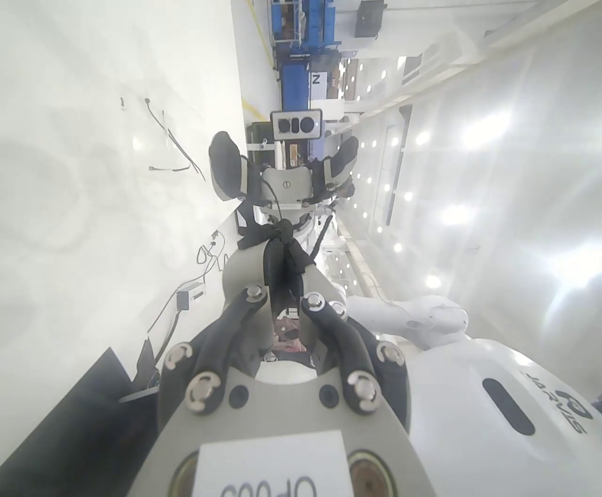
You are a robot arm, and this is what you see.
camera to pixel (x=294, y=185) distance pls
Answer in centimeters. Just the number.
23
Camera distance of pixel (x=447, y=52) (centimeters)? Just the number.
390
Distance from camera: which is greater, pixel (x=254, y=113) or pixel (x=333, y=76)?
pixel (x=333, y=76)
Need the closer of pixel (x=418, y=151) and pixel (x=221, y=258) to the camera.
pixel (x=221, y=258)
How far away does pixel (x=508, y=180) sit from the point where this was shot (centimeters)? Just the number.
343
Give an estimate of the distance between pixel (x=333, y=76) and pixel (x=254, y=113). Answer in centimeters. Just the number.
330
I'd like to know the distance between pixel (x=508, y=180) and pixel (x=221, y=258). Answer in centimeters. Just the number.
462
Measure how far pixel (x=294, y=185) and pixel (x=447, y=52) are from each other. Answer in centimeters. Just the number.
589
